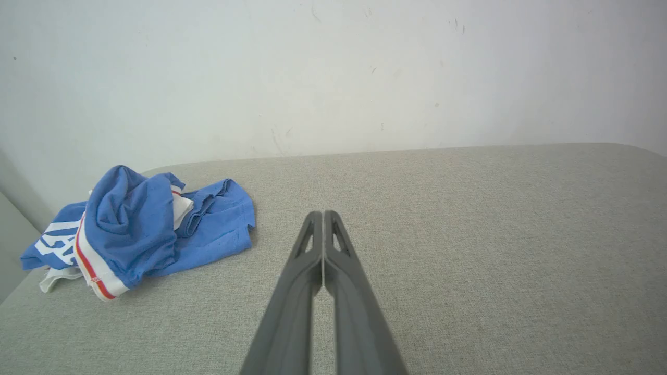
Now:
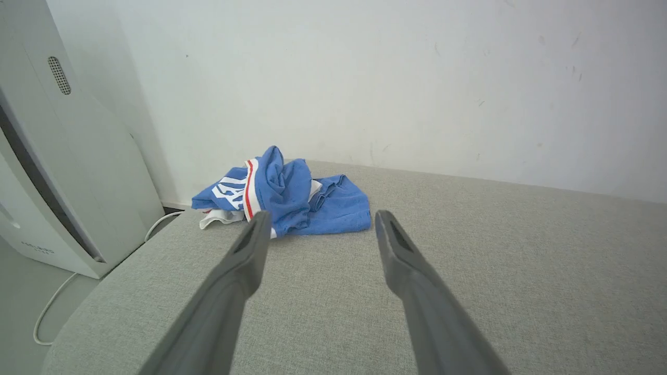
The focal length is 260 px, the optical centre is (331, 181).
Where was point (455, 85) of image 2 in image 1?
[345, 55]
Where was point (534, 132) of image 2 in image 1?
[430, 93]
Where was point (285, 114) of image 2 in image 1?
[163, 111]
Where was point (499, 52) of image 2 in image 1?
[382, 13]
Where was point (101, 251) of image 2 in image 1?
out of view
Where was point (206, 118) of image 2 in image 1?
[66, 131]
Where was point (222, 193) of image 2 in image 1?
[49, 247]
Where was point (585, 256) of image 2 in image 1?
[476, 225]
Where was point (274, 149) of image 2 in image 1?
[118, 170]
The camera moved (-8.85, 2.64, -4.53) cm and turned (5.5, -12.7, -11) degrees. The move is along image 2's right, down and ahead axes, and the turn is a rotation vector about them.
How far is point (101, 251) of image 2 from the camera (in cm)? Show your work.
Match in image 1: out of view, so can't triangulate
Depth by eye ≈ 75.7 cm
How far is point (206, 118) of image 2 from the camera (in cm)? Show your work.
Match in image 1: (66, 131)
Lens distortion: too large to triangulate
Depth by eye ≈ 79.8 cm
